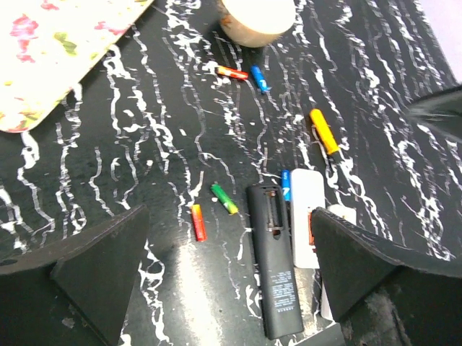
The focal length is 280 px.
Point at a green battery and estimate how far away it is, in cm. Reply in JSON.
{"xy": [224, 199], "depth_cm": 34.7}
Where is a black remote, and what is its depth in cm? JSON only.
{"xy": [276, 267], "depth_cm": 33.8}
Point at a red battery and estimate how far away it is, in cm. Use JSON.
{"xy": [232, 72], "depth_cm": 40.4}
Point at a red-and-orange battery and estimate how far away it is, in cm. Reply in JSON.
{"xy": [198, 222], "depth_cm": 32.8}
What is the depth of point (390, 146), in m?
0.490
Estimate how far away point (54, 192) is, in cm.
29.3
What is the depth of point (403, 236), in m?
0.445
